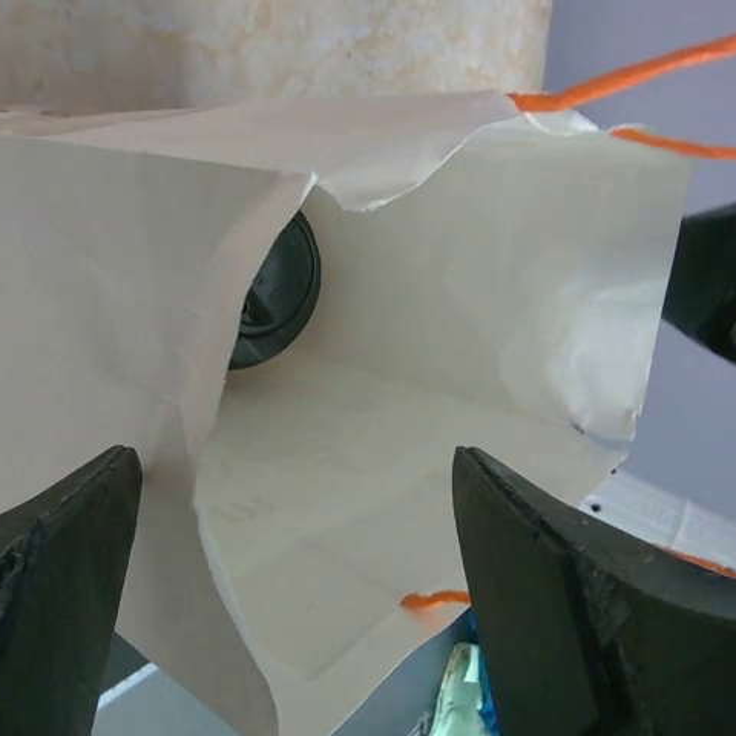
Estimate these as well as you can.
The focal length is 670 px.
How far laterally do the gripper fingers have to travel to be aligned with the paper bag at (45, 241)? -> Left by 0.059 metres.
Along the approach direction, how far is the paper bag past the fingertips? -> 0.043 metres.
